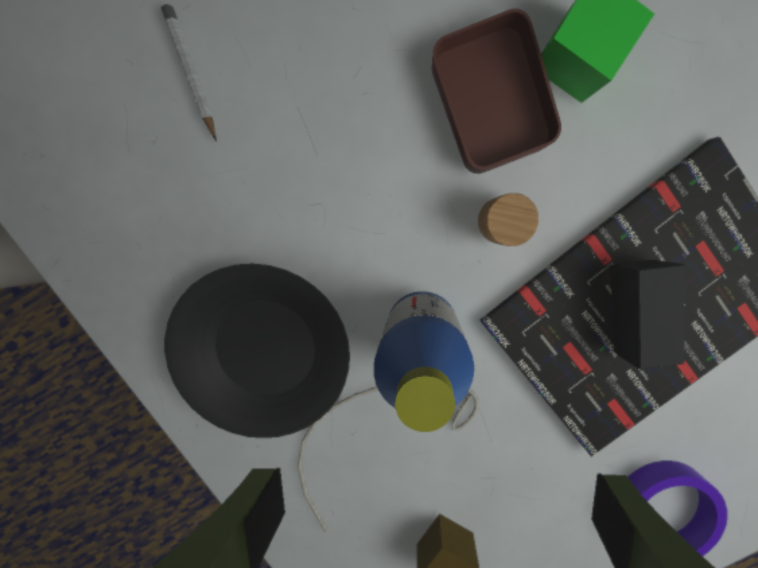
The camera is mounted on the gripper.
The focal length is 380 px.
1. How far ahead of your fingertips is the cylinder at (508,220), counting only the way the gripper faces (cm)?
About 18.9 centimetres.
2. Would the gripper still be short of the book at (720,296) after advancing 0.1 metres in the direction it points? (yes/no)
Yes.
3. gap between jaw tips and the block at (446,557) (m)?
About 0.278 metres.
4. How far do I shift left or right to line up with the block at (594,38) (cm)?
Right 10.4 centimetres.
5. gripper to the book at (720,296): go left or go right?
Right.
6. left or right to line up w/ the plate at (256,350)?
Left.
